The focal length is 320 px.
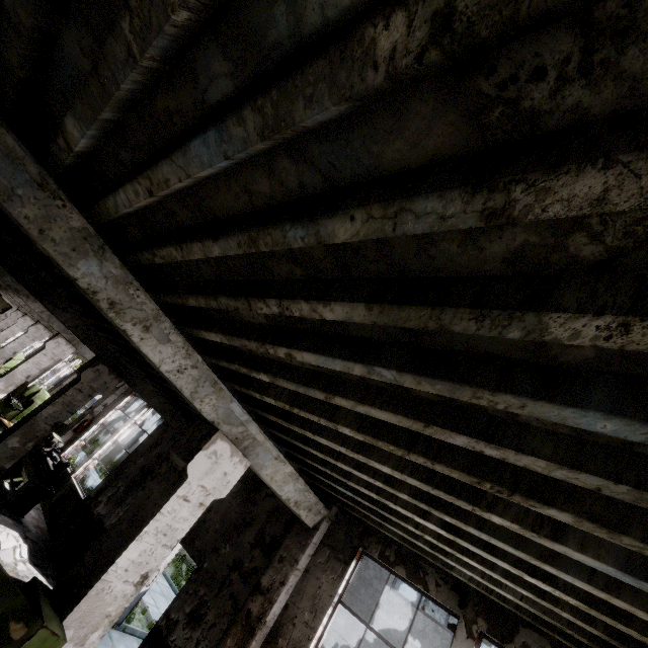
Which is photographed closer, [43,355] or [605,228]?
[605,228]

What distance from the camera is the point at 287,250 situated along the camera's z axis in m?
2.13

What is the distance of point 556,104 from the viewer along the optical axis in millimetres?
948

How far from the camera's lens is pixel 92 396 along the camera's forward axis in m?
8.30

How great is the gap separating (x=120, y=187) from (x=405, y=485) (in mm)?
3888

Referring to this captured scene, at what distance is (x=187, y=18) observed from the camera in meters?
1.32

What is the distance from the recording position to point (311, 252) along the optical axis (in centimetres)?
201

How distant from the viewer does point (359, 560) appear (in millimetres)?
5621

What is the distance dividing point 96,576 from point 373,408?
11.7 feet

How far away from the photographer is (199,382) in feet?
13.4

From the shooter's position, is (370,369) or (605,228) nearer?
(605,228)

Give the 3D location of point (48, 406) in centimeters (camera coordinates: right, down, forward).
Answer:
(-653, 195, 767)

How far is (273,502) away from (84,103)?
23.8 feet

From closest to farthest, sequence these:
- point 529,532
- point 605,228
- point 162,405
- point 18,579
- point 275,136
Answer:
1. point 605,228
2. point 275,136
3. point 529,532
4. point 18,579
5. point 162,405

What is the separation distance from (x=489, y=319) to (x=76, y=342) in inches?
616

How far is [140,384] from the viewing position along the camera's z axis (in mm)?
9148

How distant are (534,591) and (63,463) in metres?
11.5

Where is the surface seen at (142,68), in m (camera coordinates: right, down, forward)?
(-0.91, -1.27, 1.61)

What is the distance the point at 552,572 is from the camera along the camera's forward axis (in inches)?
105

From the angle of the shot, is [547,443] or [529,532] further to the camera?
[529,532]

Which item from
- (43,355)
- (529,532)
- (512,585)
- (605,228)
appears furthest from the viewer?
(43,355)

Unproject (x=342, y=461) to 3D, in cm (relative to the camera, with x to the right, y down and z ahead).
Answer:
(24, 173, 409)

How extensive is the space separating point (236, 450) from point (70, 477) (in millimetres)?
10177
